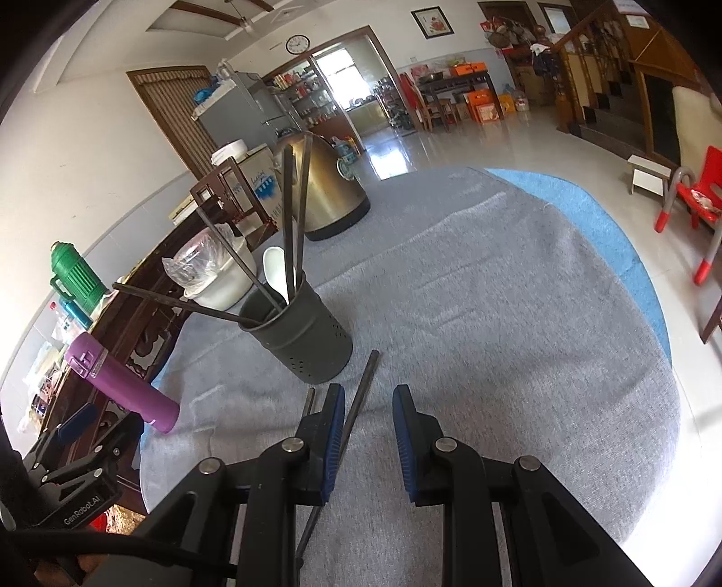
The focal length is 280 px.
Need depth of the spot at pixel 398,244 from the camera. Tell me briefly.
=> Relative to the camera, the spot at pixel 398,244 sits at a depth of 16 in.
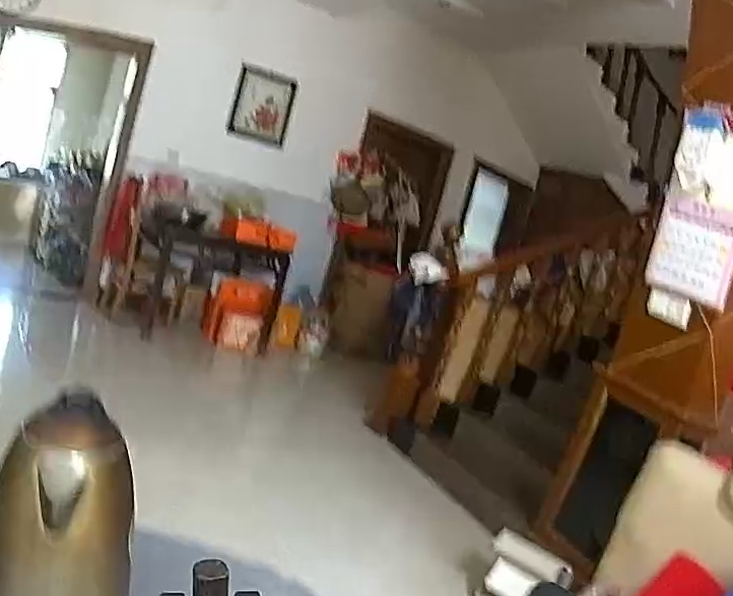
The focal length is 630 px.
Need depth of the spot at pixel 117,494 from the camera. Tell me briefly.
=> Relative to the camera, the spot at pixel 117,494 sits at a depth of 20 in.
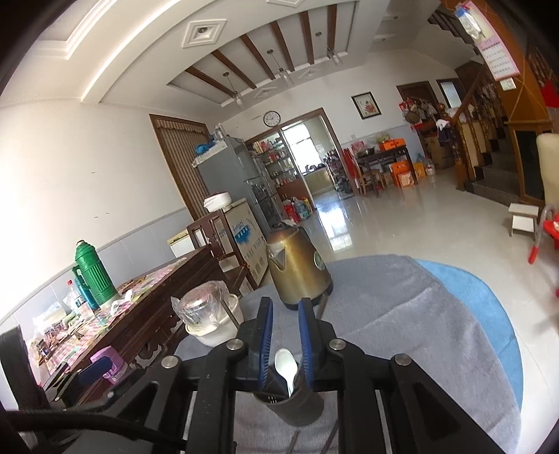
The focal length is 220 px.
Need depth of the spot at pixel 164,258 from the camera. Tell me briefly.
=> Relative to the camera, the spot at pixel 164,258 sits at a depth of 76 in.
